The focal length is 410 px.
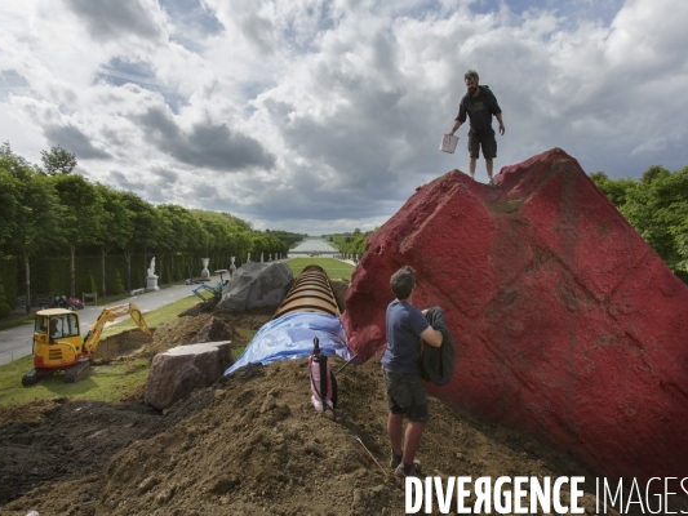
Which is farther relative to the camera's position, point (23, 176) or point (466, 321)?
point (23, 176)

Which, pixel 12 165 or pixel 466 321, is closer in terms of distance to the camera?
pixel 466 321

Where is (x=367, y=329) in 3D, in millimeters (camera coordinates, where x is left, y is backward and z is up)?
(-347, -6067, -1055)

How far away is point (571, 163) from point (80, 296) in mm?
27031

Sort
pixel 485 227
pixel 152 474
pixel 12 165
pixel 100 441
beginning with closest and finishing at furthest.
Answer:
pixel 152 474 < pixel 485 227 < pixel 100 441 < pixel 12 165

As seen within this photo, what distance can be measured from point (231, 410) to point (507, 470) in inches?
121

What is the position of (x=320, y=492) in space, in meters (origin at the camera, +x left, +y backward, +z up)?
(0.18, -3.25, -1.84)

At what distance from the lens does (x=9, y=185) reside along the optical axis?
15323 millimetres

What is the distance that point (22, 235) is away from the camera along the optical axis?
17055mm

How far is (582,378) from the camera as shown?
15.2 feet

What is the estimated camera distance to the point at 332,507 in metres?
3.08

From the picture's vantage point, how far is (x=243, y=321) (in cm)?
1690

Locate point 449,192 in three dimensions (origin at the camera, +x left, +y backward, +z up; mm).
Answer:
(-1369, -5297, 840)

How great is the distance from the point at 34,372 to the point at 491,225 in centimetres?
1083

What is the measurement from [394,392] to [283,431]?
112 cm

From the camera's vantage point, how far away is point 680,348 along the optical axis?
472cm

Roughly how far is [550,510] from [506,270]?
2.51m

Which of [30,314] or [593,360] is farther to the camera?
[30,314]

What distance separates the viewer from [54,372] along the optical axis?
34.8 feet

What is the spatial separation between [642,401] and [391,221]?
386 cm

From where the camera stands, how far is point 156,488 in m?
3.98

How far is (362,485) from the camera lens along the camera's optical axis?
10.6 feet

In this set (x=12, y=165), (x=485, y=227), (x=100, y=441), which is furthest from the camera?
(x=12, y=165)
